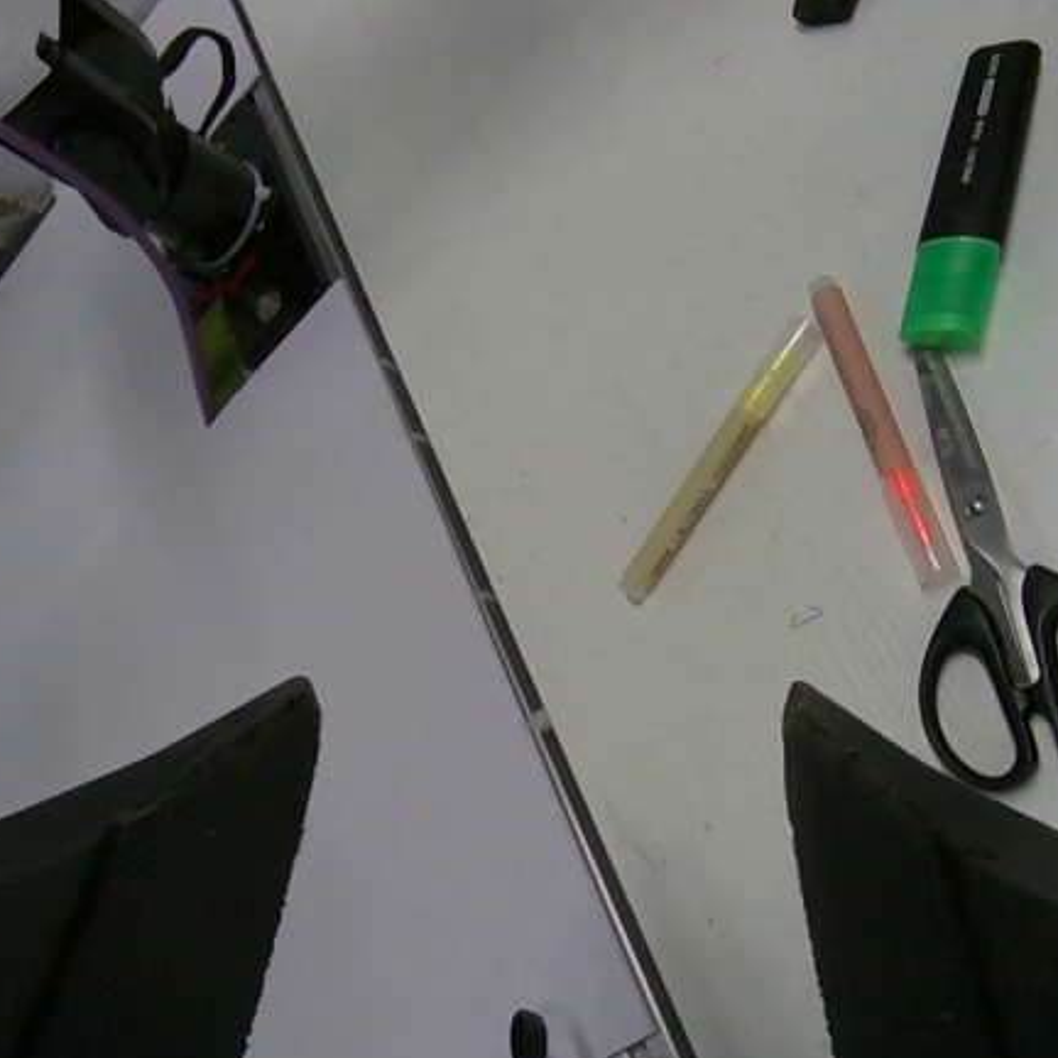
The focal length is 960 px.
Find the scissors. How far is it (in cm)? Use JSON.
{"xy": [1005, 620], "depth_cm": 28.6}
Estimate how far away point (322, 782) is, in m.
0.446
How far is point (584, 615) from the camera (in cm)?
38.0
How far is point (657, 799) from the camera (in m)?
0.344
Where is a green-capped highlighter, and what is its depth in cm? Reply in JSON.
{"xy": [966, 216], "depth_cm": 30.7}
